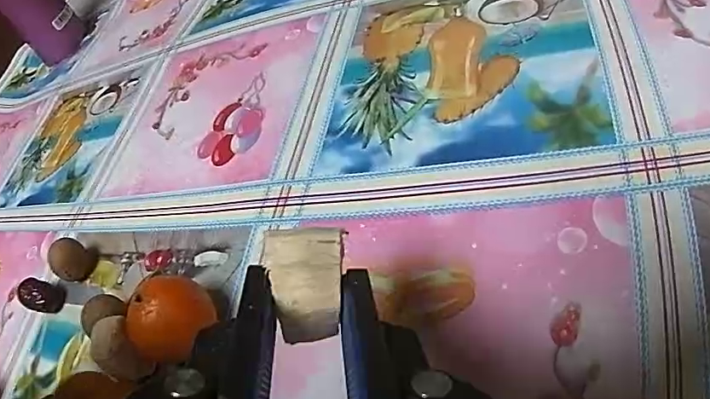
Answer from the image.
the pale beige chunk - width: 1.6 centimetres.
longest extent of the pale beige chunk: 2.7 centimetres.
